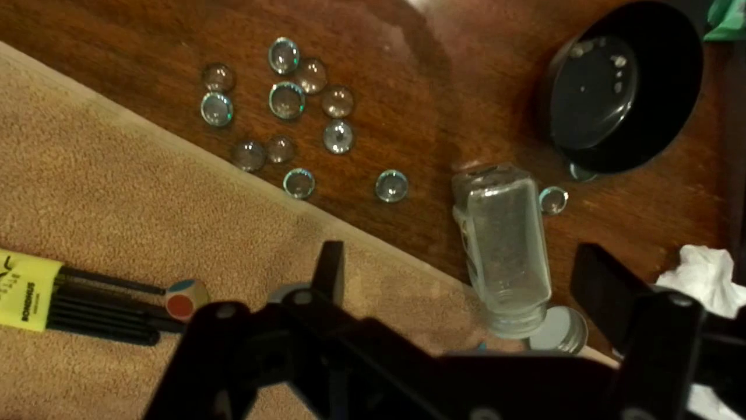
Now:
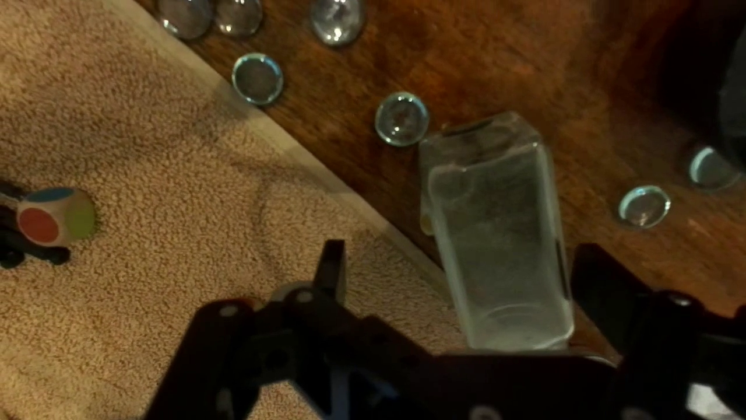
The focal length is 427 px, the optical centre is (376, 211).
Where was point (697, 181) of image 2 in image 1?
[577, 178]
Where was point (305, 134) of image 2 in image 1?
[333, 208]
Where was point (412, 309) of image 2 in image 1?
[428, 305]
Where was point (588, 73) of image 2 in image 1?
[492, 132]
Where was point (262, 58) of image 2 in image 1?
[299, 170]
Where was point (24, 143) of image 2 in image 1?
[158, 257]
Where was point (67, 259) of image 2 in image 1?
hidden
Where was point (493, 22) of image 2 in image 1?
[429, 118]
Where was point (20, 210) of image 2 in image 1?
[167, 298]
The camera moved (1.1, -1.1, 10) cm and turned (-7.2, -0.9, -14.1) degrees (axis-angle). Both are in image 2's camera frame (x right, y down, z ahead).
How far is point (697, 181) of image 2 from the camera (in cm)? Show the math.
Match in image 1: (577, 178)
Lens distortion: small
Corrected for the turn = (577, 178) rotated by (7.2, 0.9, 14.1) degrees = (596, 175)
Parallax in x = 596 − 697 = -101 px
Pixels from centre = 596 − 376 = 220 px
Depth = (focal length × move right − pixels from centre × move ahead) ÷ parallax = (427 × 1.1 − 220 × 10) ÷ (-101) = (469.7 − 2200) ÷ (-101) = -1730.3 ÷ (-101) = 17.1 cm
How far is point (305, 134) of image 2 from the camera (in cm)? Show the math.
Match in image 1: (333, 208)
Lens distortion: small
Corrected for the turn = (333, 208) rotated by (7.2, 0.9, 14.1) degrees = (348, 145)
Parallax in x = 348 − 305 = 43 px
Pixels from centre = 348 − 376 = -28 px
Depth = (focal length × move right − pixels from centre × move ahead) ÷ parallax = (427 × 1.1 − (-28) × 10) ÷ 43 = (469.7 − (-280)) ÷ 43 = 749.7 ÷ 43 = 17.4 cm
